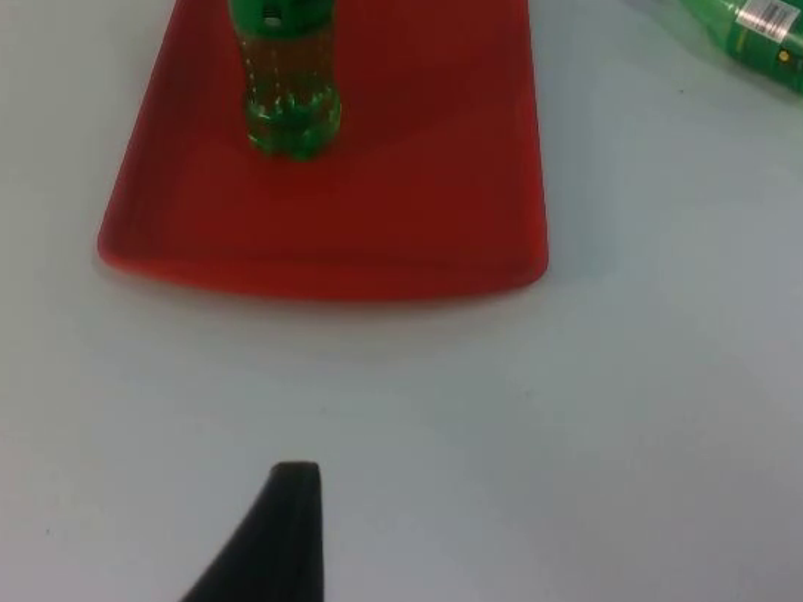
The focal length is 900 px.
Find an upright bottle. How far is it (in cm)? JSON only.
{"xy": [284, 34], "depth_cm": 49.7}
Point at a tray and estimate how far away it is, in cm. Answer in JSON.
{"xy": [459, 126], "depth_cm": 59.2}
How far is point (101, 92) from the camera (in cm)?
62.2
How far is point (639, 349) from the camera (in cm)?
48.0
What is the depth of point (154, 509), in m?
0.42
